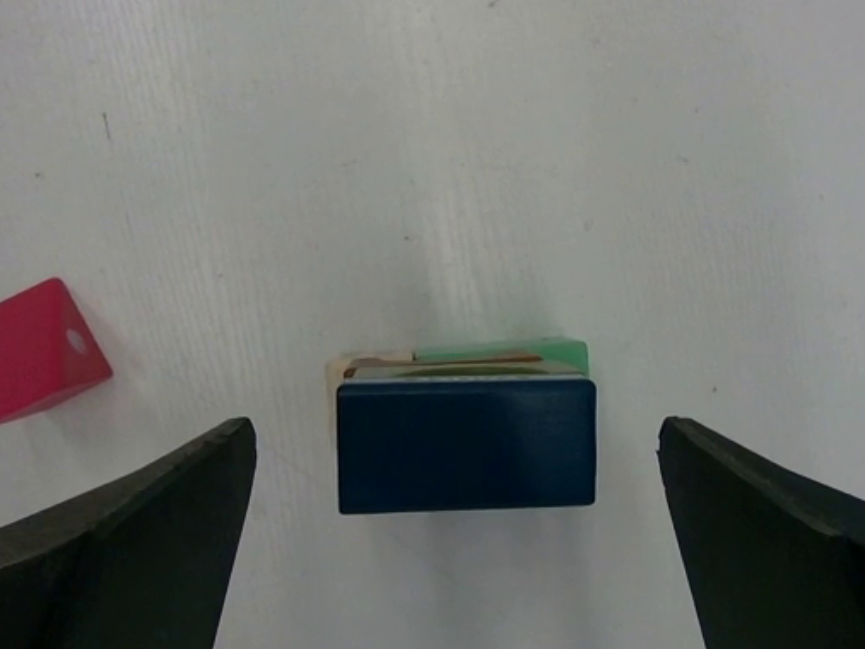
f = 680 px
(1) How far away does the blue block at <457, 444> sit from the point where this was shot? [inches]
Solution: That's 6.0 in.
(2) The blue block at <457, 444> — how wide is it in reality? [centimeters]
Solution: Around 3.0 cm, I'd say.
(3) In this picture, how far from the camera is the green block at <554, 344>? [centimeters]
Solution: 24.8 cm, roughly.
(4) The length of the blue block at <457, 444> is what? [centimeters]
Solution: My estimate is 5.8 cm.
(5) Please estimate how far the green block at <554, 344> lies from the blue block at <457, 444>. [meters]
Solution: The distance is about 0.105 m.
